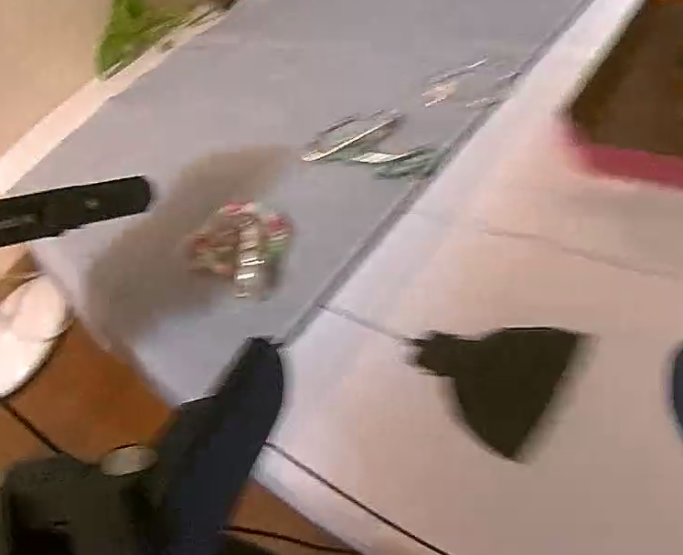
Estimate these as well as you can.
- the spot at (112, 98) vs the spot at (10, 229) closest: The spot at (10, 229)
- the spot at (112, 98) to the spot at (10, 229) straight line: 20.4 in
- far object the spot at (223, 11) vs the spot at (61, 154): The spot at (223, 11)
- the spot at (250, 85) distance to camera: 19.5 in
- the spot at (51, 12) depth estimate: 27.2 in
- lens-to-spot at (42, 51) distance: 27.7 in
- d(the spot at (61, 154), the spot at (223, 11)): 12.8 in
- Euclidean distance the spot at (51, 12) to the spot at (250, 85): 17.9 in
